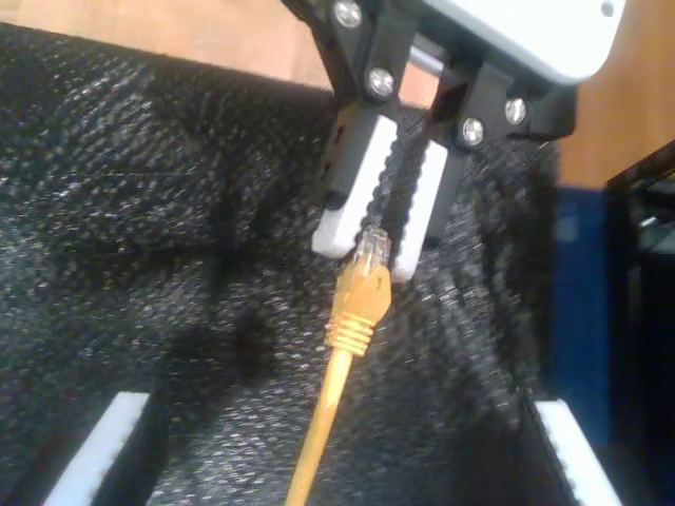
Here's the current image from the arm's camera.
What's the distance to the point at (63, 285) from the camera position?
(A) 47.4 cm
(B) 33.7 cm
(A)
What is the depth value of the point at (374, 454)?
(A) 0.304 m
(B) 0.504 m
(B)
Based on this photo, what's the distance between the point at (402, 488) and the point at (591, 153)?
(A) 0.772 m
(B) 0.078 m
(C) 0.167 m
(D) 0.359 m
(D)
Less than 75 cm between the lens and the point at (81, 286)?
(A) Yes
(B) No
(A)
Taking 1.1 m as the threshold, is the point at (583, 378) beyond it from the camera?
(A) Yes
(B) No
(B)
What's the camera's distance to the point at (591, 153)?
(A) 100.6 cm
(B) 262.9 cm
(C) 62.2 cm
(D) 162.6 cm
(C)
